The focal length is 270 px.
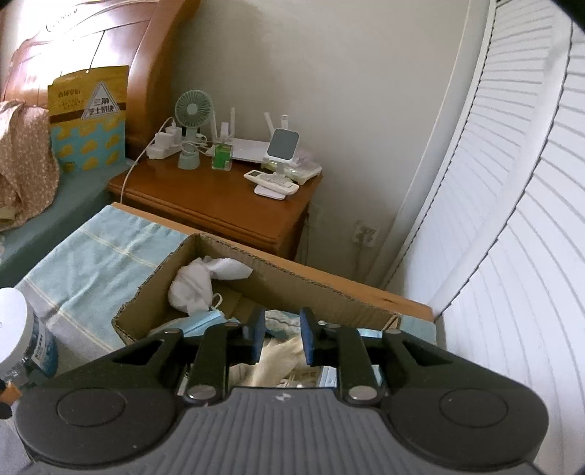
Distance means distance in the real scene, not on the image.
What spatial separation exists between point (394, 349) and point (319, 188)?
2.698ft

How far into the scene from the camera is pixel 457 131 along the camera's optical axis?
56.5 centimetres

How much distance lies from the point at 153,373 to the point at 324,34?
83.8 cm

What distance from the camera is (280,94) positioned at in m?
0.72

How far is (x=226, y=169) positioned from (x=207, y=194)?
13.3 centimetres

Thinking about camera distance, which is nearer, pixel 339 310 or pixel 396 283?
pixel 339 310

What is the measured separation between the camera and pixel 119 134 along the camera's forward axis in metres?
0.66

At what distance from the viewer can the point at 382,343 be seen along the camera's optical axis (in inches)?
3.42

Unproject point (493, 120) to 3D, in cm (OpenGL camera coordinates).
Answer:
(42.1, 26.2, -37.4)

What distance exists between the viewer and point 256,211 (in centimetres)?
57.6

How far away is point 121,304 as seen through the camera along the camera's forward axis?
27.7cm

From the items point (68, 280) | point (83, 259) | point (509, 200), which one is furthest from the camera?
point (83, 259)

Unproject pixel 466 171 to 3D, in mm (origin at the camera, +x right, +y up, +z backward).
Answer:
(408, 179, -486)

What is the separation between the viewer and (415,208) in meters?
0.77

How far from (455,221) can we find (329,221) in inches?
18.78

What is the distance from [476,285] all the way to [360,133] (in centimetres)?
57.6

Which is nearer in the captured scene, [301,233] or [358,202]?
[358,202]

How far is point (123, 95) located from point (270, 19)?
1.577 feet

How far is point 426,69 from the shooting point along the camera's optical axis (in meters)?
0.55

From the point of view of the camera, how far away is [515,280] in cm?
21.5

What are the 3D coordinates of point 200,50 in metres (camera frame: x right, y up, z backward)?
(-0.266, 0.656, -0.684)

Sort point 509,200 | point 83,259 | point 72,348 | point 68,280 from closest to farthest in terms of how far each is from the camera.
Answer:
point 72,348 → point 509,200 → point 68,280 → point 83,259
